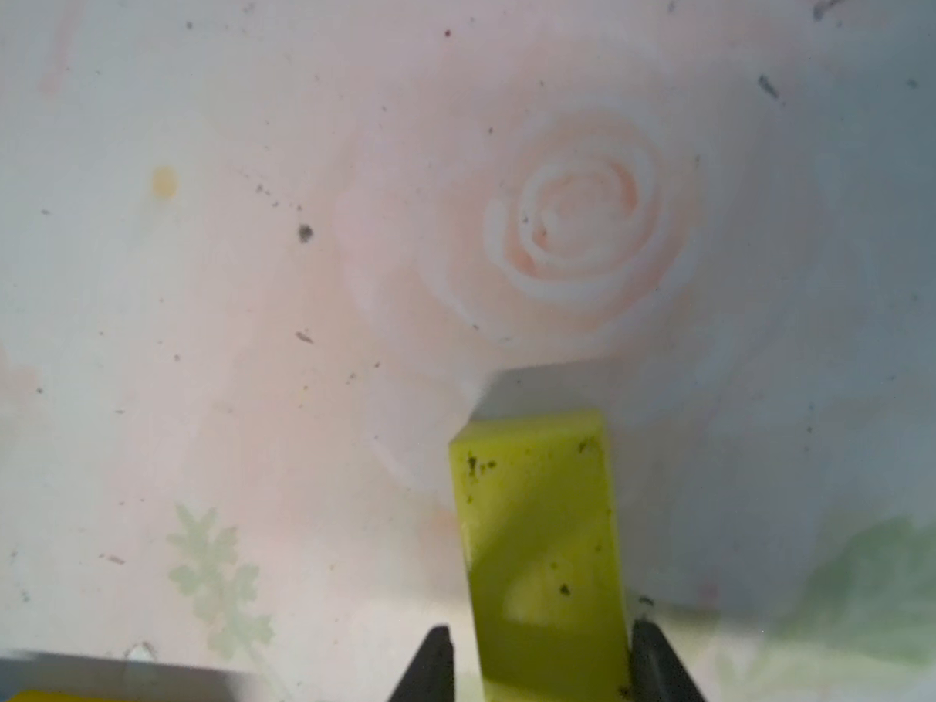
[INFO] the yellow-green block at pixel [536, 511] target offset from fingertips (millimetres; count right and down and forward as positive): [+1, -26, +3]
